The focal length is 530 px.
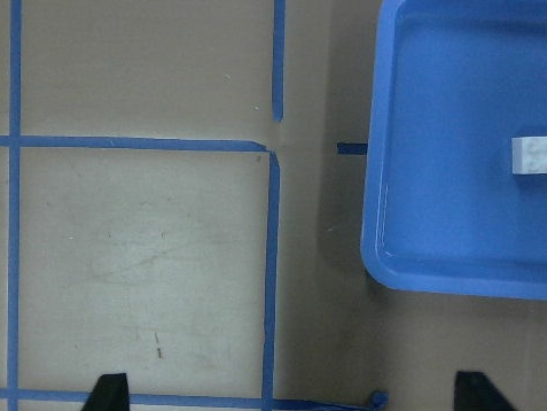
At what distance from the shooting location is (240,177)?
0.484 meters

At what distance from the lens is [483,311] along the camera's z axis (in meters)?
0.498

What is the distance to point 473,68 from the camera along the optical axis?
0.476m

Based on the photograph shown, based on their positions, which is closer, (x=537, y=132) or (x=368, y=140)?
(x=368, y=140)

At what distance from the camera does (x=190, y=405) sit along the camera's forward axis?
0.504 metres

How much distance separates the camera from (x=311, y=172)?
19.08 inches

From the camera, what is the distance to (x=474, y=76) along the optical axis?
0.476m

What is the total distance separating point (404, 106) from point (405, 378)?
0.819ft

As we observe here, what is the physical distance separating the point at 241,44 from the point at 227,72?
0.028 m

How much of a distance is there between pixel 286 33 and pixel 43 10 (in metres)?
0.222

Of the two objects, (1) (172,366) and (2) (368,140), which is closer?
(2) (368,140)

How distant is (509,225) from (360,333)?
0.546 ft

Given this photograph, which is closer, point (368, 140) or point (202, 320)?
point (368, 140)

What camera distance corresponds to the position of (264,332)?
1.633 ft

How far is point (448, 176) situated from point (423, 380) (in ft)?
0.623

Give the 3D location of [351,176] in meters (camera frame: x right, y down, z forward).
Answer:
(0.071, -0.027, 0.485)

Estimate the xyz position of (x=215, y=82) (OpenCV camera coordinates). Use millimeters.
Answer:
(-53, -112, 476)

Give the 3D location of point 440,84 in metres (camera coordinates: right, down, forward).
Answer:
(0.149, -0.108, 0.477)

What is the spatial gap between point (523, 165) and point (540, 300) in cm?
12.8

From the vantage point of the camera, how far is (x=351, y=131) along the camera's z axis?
1.579 ft

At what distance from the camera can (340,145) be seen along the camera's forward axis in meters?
0.482
